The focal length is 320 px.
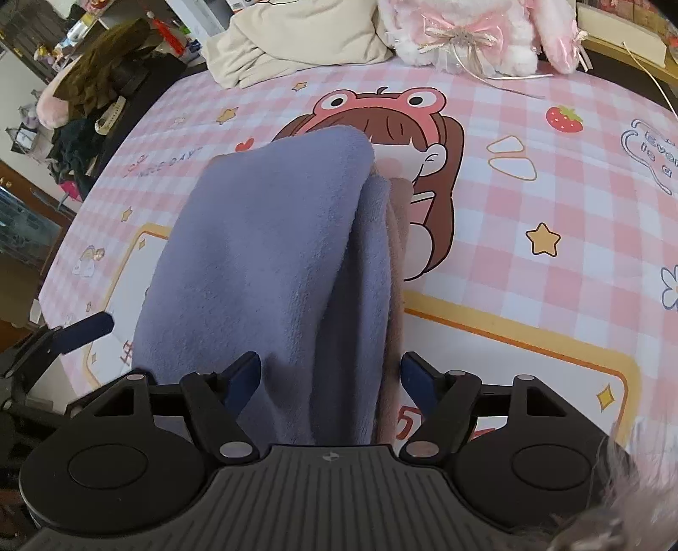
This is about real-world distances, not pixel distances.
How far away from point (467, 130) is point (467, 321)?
16.5cm

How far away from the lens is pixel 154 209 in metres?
0.35

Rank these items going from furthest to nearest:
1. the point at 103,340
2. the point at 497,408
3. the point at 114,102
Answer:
the point at 114,102 → the point at 103,340 → the point at 497,408

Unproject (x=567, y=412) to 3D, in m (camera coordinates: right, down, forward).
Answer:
(0.063, 0.034, 0.061)

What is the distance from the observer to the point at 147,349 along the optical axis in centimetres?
15.3

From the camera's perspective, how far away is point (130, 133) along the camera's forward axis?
1.764 feet

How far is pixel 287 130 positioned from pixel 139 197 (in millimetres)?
244

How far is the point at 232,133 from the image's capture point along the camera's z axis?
35.0 centimetres

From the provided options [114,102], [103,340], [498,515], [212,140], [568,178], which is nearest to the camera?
[498,515]

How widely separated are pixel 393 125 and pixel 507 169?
4.38 inches

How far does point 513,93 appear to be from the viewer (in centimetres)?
22.7

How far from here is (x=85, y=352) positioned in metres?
0.31

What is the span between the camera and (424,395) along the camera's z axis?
9.9 centimetres

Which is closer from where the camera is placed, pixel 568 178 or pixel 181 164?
pixel 568 178

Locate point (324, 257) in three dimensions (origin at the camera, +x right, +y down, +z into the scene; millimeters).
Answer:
(-2, -10, 127)

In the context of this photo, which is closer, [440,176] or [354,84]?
[440,176]

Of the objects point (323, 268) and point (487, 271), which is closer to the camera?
point (323, 268)

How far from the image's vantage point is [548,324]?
0.513 feet

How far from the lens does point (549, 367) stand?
0.15 metres

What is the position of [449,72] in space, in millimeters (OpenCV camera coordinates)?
(126, -221, 260)

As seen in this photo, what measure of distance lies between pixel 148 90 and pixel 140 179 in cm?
32.4

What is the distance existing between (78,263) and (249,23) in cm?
47.1

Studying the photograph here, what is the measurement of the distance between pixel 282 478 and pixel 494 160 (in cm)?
24.9
